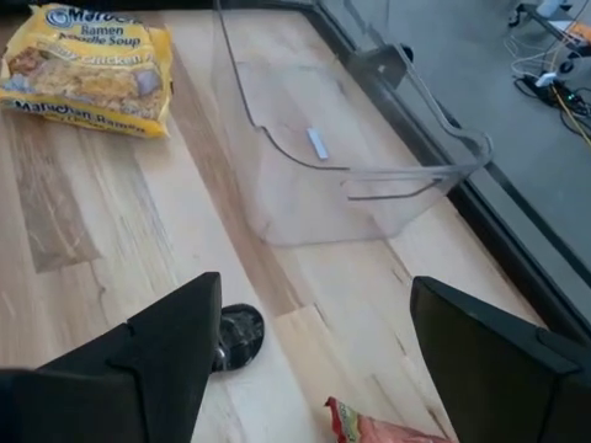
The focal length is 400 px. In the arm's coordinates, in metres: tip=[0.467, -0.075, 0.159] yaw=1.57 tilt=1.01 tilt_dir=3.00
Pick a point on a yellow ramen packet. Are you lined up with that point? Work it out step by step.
Yellow ramen packet: at (85, 75)
Spot straight below the gripper: (233, 415)
Gap right in the image ≈ -0.141 m
Gap up in the image ≈ 0.224 m
Image right, in the arm's axes = (cos(yaw), sin(yaw)) = (cos(1.57), sin(1.57)) = (0.001, 1.000)
Image up, in the arm's axes = (-sin(yaw), cos(yaw)) = (-1.000, 0.001)
Move = gap right * image right + gap up * image up = -0.141 * (0.001, 1.000) + 0.224 * (-1.000, 0.001) = (-0.224, -0.141) m
Target = tip + move = (0.467, -0.075) + (-0.224, -0.141) = (0.243, -0.216) m
Length of the move = sqrt((-0.224)^2 + (-0.141)^2) = 0.265 m
Lined up (within 0.02 m)? 0.265 >= 0.02, so no
